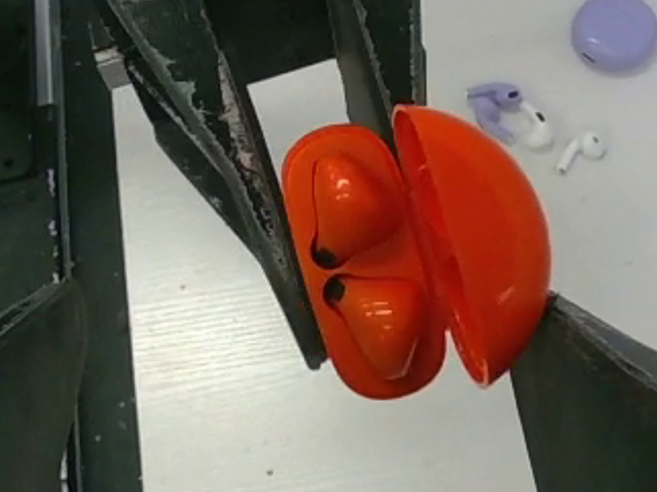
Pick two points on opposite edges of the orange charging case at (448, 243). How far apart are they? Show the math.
True size ≈ 4.1 cm
Edge pixels: (306, 283), (544, 217)
Apparent size = √((544 - 306)² + (283 - 217)²) = 247 px
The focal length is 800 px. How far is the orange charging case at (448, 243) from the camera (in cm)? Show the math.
Depth = focal length · true size / apparent size = 800 · 4.1 / 247 = 13.3 cm
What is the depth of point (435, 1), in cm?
50.9
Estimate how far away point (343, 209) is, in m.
0.13
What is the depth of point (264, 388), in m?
0.43
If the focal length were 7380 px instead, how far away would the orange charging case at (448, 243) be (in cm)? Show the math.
Depth = focal length · true size / apparent size = 7380 · 4.1 / 247 = 122.5 cm
